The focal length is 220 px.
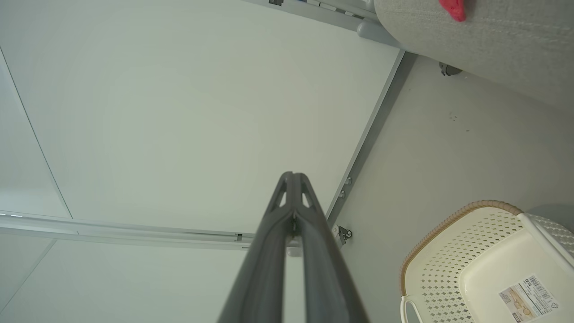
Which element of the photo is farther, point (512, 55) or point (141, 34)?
point (141, 34)

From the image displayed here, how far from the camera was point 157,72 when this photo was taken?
26.30 inches

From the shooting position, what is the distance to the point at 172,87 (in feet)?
2.298

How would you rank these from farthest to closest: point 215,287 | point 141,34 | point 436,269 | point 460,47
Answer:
point 215,287 → point 141,34 → point 436,269 → point 460,47

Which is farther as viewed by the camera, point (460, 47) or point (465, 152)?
point (465, 152)

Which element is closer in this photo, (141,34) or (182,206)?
(141,34)

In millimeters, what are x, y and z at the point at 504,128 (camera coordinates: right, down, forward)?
(468, -109, 451)

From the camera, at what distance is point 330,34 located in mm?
653

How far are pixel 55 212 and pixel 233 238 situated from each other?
32.99 inches

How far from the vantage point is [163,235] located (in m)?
1.062

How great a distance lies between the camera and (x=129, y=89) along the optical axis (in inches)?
27.09

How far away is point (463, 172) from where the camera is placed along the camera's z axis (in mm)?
536

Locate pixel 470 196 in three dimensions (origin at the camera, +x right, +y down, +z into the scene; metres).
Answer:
(0.438, 0.045, 0.513)

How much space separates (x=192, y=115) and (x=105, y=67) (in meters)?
0.283

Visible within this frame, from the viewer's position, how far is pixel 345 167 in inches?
37.69

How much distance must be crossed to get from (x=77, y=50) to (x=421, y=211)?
113.9 cm

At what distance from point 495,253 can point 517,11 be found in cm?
46.8

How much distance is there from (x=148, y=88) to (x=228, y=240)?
30.39 inches

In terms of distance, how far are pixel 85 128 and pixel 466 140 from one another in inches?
47.22

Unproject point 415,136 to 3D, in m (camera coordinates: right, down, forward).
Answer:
(0.415, -0.138, 0.707)

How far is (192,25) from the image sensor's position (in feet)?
1.991

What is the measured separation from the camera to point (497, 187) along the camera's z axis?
45.6 cm

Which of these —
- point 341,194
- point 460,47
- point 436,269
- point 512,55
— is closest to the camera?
point 512,55
